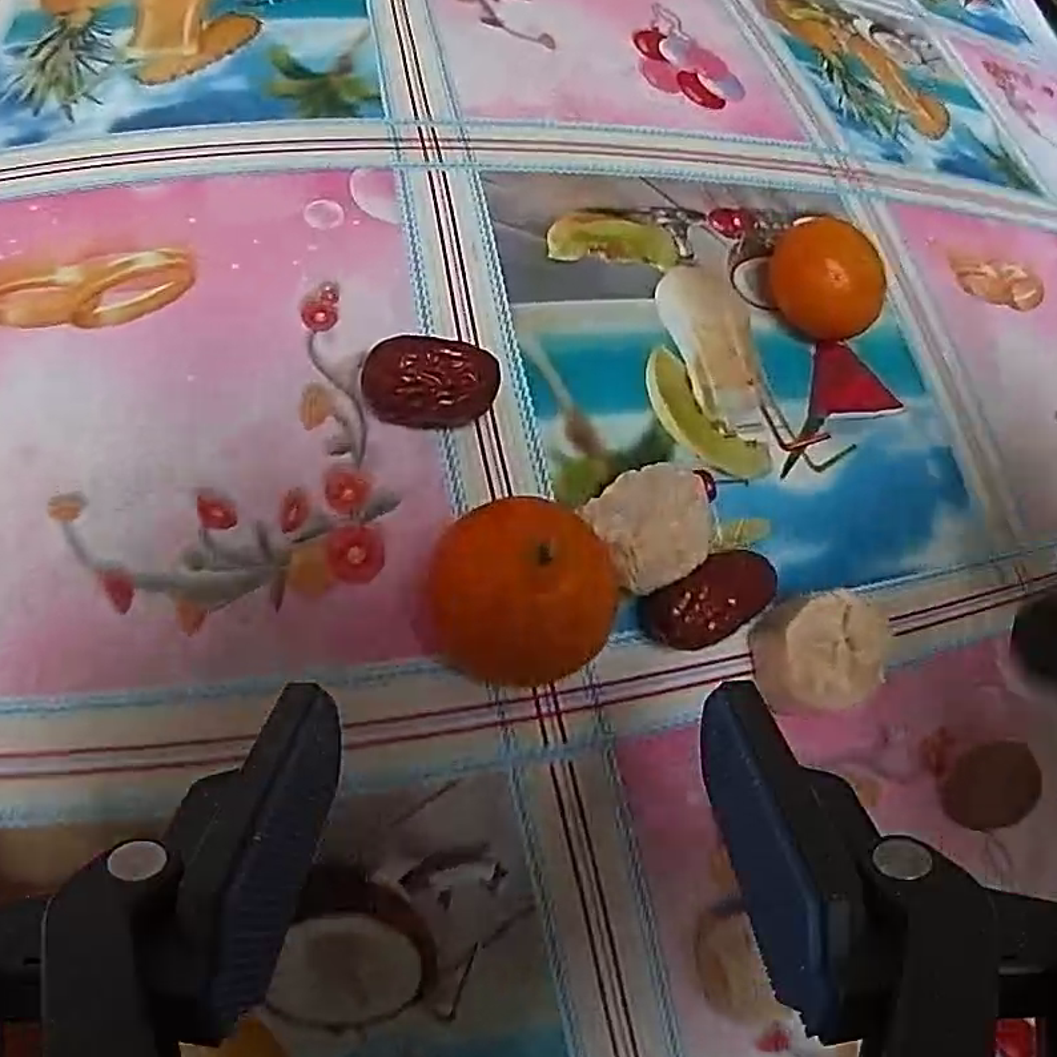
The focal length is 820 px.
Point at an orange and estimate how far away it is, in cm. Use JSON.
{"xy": [518, 578], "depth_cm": 13.3}
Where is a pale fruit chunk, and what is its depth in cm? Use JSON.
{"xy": [651, 518], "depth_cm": 15.7}
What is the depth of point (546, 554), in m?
0.13
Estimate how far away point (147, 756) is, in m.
0.13
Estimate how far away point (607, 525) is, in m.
0.16
